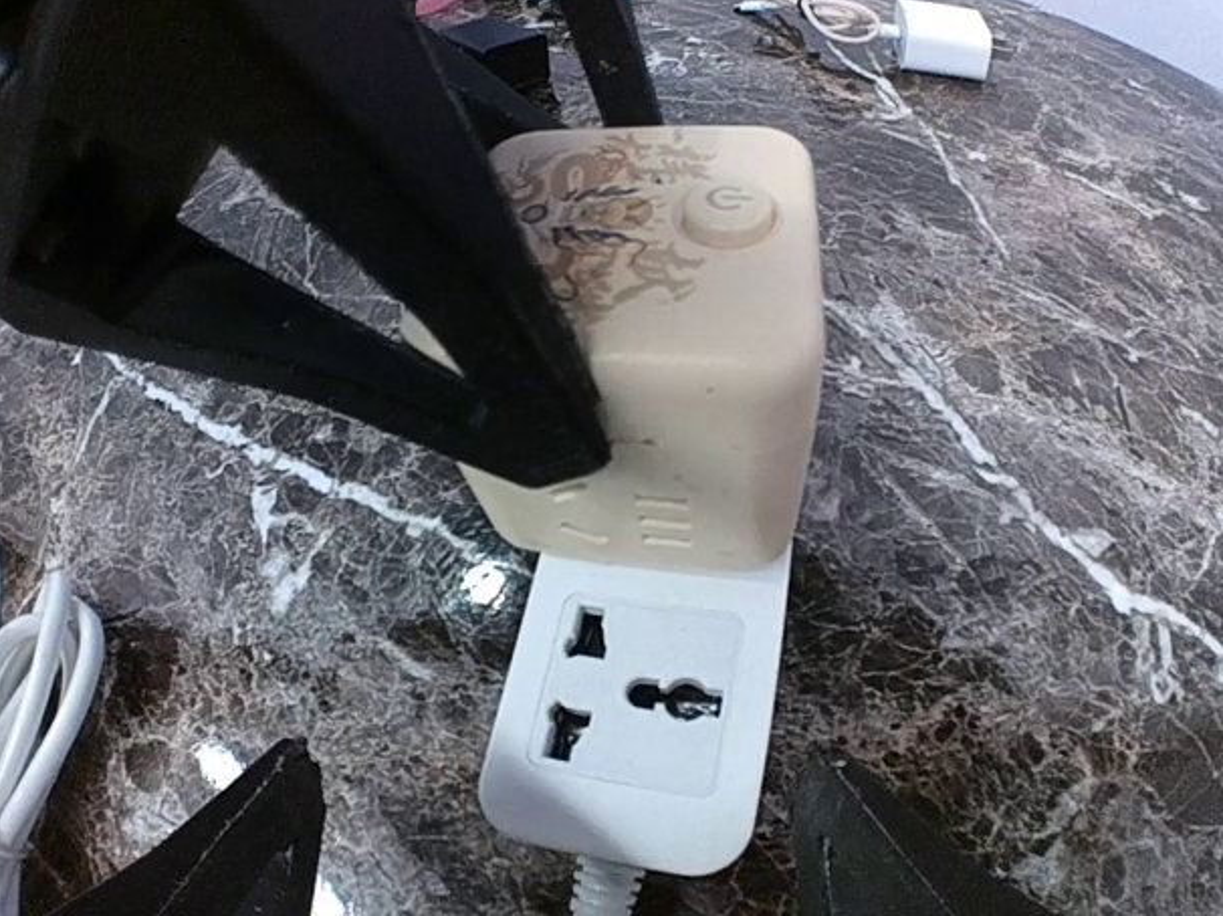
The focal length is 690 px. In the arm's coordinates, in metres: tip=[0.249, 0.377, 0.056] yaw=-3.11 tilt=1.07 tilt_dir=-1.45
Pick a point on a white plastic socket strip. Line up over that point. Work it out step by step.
White plastic socket strip: at (638, 725)
Going straight down, the gripper lands at: (576, 795)
Gap right in the picture ≈ 0.011 m
Gap up in the picture ≈ 0.012 m
Picture right, in the arm's axes = (cos(yaw), sin(yaw)) = (cos(-3.11), sin(-3.11)) = (-1.000, -0.032)
Picture up, in the arm's axes = (-sin(yaw), cos(yaw)) = (0.032, -1.000)
Move = gap right × picture right + gap up × picture up = 0.011 × (-1.000, -0.032) + 0.012 × (0.032, -1.000) = (-0.011, -0.012) m
Target = tip + move = (0.249, 0.377) + (-0.011, -0.012) = (0.238, 0.365) m
Distance to move = √((-0.011)² + (-0.012)²) = 0.016 m
Lined up to begin with (within 0.02 m)? 0.016 < 0.02, so yes
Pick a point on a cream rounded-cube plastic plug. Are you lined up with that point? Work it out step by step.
Cream rounded-cube plastic plug: at (669, 331)
Going straight down, the gripper lands at: (576, 795)
Gap right in the picture ≈ 0.020 m
Gap up in the picture ≈ 0.043 m
Picture right, in the arm's axes = (cos(yaw), sin(yaw)) = (cos(-3.11), sin(-3.11)) = (-1.000, -0.032)
Picture up, in the arm's axes = (-sin(yaw), cos(yaw)) = (0.032, -1.000)
Move = gap right × picture right + gap up × picture up = 0.020 × (-1.000, -0.032) + 0.043 × (0.032, -1.000) = (-0.019, -0.044) m
Target = tip + move = (0.249, 0.377) + (-0.019, -0.044) = (0.230, 0.333) m
Distance to move = √((-0.019)² + (-0.044)²) = 0.048 m
Lined up (within 0.02 m)? 0.048 ≥ 0.02, so no
